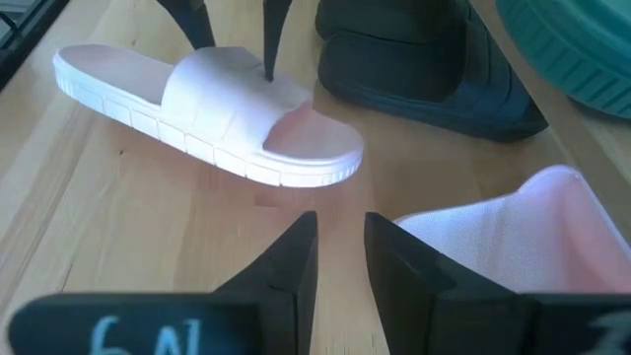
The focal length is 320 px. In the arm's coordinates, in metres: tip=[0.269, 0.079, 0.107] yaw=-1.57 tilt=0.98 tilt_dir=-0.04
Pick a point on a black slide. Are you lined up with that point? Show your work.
Black slide: at (424, 79)
Going straight down, the gripper lands at: (320, 314)
Error right in the picture ≈ 0.102 m
Error up in the picture ≈ 0.211 m
Picture right, in the arm's axes = (cos(yaw), sin(yaw)) = (cos(-1.57), sin(-1.57)) = (0.001, -1.000)
Picture up, in the arm's axes = (-sin(yaw), cos(yaw)) = (1.000, 0.001)
Move = error right × picture right + error up × picture up = 0.102 × (0.001, -1.000) + 0.211 × (1.000, 0.001) = (0.211, -0.102) m
Goal = tip + move = (0.269, 0.079) + (0.211, -0.102) = (0.480, -0.023) m
Length of the move = √(0.211² + (-0.102)²) = 0.234 m
Lined up (within 0.02 m)? 0.234 ≥ 0.02, so no
